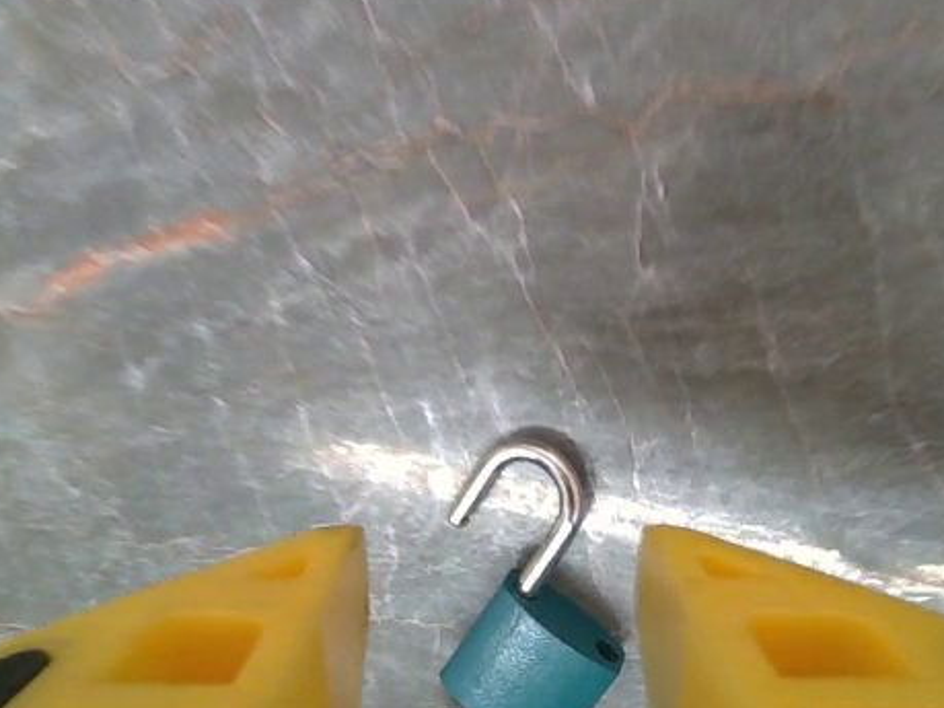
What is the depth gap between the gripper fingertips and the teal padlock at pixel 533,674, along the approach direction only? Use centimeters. Approximately 2.2 centimeters.
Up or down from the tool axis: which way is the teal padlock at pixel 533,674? Down.
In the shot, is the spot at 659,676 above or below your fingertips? Below.
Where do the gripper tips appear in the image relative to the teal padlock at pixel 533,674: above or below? Above.
